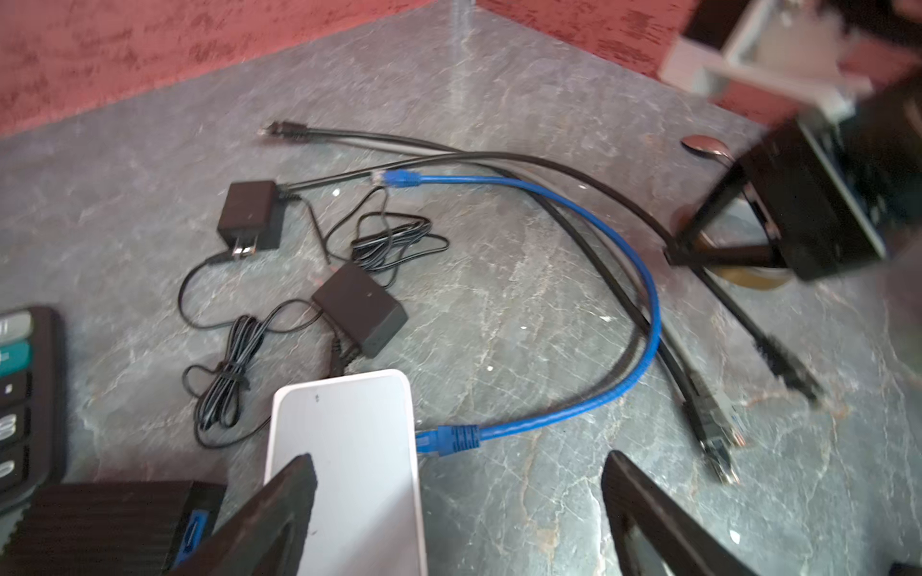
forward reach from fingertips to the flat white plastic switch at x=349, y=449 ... 0.048 meters
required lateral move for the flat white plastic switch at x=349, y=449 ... left
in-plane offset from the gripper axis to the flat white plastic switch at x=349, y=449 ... left: 0.051 meters / down: 0.050 meters
